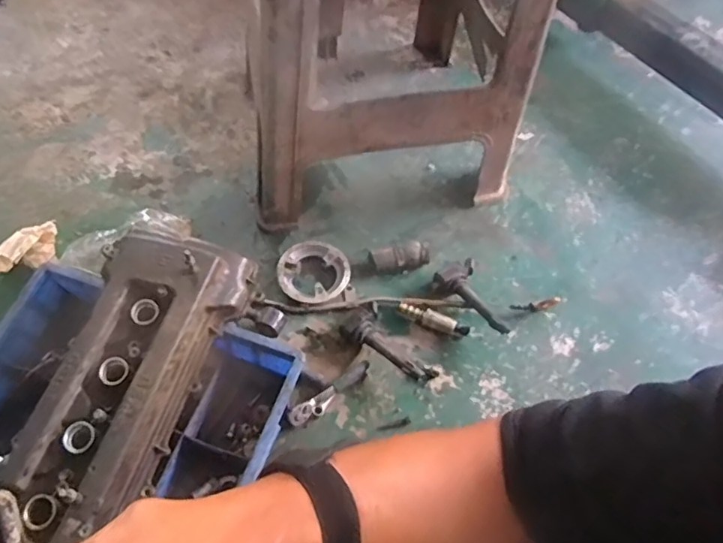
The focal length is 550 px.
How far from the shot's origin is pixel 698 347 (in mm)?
900

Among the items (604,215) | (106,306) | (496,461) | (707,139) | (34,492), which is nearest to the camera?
(496,461)

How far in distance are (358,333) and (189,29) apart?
31.86 inches

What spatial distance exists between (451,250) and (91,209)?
25.86 inches

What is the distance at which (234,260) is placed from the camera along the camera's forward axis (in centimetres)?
76.2

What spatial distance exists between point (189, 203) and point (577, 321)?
26.86 inches

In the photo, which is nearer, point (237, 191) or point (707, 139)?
point (237, 191)

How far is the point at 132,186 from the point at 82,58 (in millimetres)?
447

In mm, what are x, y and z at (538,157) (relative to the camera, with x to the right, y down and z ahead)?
(328, -216, 1105)

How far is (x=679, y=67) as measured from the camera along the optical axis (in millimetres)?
1093

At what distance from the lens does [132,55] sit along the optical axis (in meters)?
1.18

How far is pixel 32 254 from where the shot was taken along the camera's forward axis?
0.90 m

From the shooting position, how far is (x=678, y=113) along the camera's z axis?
116.8 cm

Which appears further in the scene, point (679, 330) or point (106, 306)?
point (679, 330)

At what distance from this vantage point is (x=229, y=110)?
1.12 m

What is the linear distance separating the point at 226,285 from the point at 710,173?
0.93m

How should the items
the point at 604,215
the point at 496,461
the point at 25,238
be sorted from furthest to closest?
1. the point at 604,215
2. the point at 25,238
3. the point at 496,461

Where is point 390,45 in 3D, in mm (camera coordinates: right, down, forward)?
(55, -470, 1167)

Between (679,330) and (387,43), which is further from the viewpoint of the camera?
(387,43)

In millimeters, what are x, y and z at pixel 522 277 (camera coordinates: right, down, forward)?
(258, 10, 953)

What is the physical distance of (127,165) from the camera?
1.02 meters

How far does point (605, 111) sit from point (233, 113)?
29.11 inches

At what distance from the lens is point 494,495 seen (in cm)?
29.2
